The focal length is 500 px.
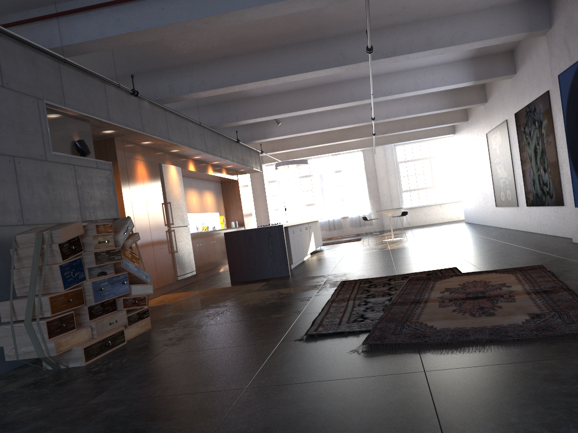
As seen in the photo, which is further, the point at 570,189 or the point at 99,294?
the point at 570,189

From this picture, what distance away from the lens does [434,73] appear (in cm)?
1101

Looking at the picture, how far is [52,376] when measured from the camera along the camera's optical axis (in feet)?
13.6

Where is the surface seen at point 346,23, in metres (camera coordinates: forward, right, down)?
(7.90, 0.58, -3.22)

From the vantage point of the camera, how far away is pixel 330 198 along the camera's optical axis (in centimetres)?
2280

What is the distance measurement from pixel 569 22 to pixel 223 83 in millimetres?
5490

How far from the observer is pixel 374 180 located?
22.6 meters

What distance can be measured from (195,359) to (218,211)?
35.2 ft

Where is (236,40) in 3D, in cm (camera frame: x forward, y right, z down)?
(794, -118, -298)

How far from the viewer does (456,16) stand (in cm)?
815

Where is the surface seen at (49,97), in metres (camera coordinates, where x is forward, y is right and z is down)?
(5.69, -2.97, -1.48)

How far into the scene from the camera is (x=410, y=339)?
142 inches

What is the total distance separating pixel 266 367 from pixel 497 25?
7.06 meters

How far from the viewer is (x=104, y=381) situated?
3.75m

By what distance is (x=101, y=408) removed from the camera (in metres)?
3.13

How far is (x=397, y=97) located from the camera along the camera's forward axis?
11.4 meters

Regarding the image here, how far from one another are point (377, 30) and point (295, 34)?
4.58ft

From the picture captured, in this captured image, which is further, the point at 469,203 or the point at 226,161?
the point at 469,203

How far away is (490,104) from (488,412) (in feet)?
40.7

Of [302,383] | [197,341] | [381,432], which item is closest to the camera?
[381,432]

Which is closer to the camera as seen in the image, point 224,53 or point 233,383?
point 233,383

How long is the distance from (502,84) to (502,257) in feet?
19.7

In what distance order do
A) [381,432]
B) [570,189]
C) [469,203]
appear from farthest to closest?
[469,203] → [570,189] → [381,432]
